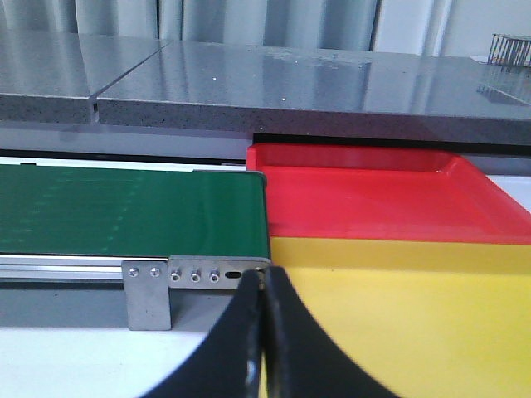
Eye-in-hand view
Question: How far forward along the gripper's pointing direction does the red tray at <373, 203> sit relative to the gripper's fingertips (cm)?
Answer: approximately 40.0 centimeters

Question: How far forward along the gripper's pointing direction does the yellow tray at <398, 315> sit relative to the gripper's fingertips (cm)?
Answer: approximately 19.9 centimeters

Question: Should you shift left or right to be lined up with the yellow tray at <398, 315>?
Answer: right

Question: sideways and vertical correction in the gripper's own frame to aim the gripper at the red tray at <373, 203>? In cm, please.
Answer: right by 14.0 centimeters and down by 13.5 centimeters

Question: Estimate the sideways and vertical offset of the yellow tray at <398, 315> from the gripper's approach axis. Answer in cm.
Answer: right by 11.3 centimeters and down by 15.7 centimeters

